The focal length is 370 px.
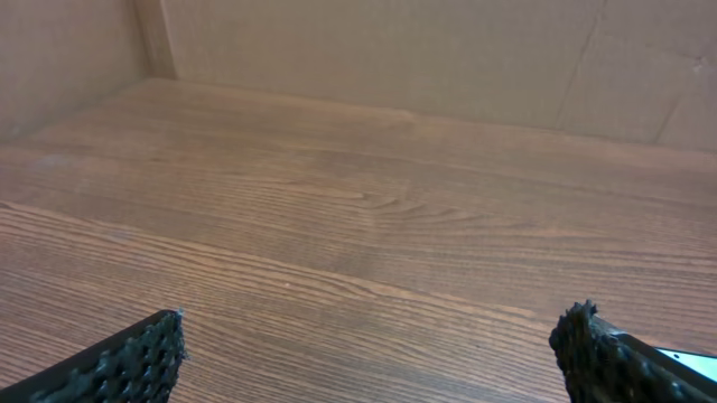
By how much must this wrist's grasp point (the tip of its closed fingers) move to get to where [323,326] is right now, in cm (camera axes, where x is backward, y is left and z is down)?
(-18.0, 2.7, 6.0)

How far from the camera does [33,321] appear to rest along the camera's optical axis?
26.8 cm

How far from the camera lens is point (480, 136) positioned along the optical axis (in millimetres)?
542

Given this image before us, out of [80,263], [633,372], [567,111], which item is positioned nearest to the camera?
[633,372]

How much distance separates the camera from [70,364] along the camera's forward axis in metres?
0.06

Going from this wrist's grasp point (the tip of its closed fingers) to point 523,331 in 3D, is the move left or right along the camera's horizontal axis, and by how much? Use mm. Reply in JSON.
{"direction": "right", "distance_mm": 127}

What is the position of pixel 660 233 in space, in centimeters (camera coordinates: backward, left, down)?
(-37.8, -31.6, 3.3)

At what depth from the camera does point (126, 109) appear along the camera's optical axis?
1.868 ft

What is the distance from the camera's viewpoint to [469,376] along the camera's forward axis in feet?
0.81

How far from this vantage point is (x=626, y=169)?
481 millimetres

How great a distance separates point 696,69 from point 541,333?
18.68 inches

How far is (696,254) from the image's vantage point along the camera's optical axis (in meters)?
0.35

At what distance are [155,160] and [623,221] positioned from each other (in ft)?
1.81

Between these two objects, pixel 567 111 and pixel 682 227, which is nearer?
pixel 682 227

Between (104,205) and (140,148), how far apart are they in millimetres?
122

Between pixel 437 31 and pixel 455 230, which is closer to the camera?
pixel 455 230

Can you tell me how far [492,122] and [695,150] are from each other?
0.964 ft

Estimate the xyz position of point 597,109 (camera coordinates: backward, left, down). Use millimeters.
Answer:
(-545, -360, -141)

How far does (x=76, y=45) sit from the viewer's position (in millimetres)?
553

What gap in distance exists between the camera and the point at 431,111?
0.60 metres

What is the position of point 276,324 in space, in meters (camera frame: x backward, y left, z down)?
(-0.275, 0.063, 0.092)

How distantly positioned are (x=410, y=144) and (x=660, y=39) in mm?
358

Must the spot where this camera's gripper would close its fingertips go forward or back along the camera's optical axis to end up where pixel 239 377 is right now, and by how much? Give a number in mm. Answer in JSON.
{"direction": "forward", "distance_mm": 146}

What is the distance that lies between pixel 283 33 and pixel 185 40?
0.19 m

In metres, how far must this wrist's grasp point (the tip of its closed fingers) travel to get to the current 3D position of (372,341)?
0.18

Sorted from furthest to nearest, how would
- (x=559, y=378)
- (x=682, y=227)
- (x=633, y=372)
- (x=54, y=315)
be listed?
(x=682, y=227)
(x=54, y=315)
(x=559, y=378)
(x=633, y=372)

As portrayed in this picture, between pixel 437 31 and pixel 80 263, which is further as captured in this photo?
pixel 437 31
